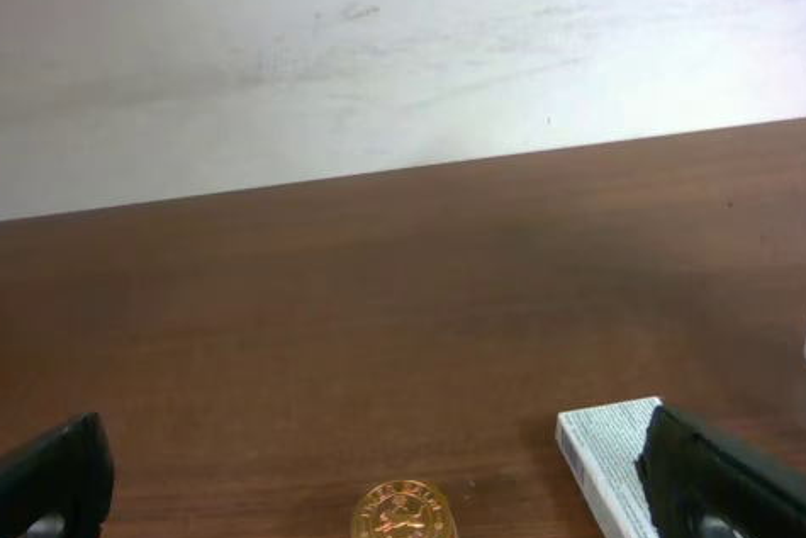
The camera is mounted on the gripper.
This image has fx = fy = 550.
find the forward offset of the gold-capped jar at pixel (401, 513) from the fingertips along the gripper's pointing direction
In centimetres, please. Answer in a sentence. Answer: The approach depth from the fingertips to the gold-capped jar at pixel (401, 513) is about 7.0 cm.
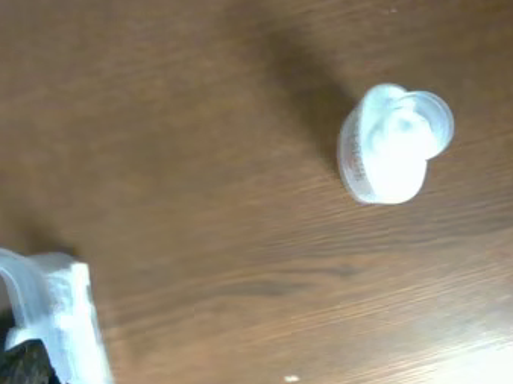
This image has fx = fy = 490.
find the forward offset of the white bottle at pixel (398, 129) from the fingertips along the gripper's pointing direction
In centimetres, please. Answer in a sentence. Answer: The approach depth from the fingertips to the white bottle at pixel (398, 129) is about 14.5 cm.
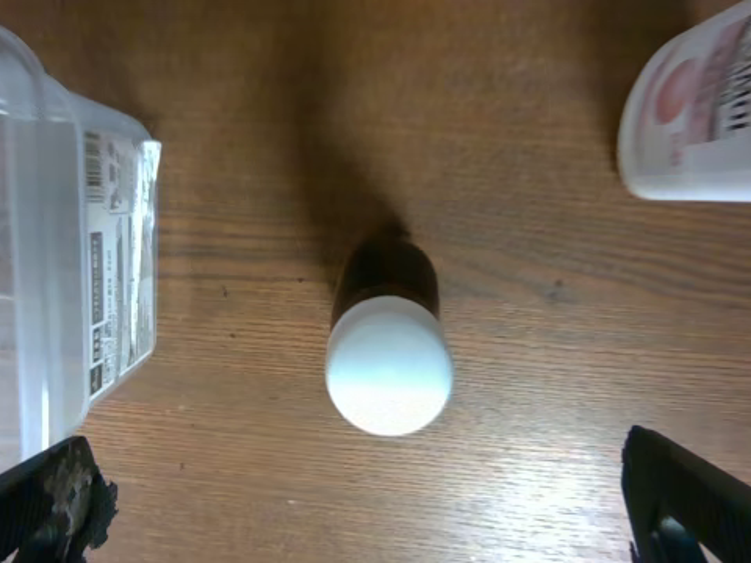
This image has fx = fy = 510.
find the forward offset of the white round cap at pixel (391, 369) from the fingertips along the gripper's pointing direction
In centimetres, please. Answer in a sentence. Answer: The approach depth from the fingertips to the white round cap at pixel (391, 369) is about 2.2 cm.
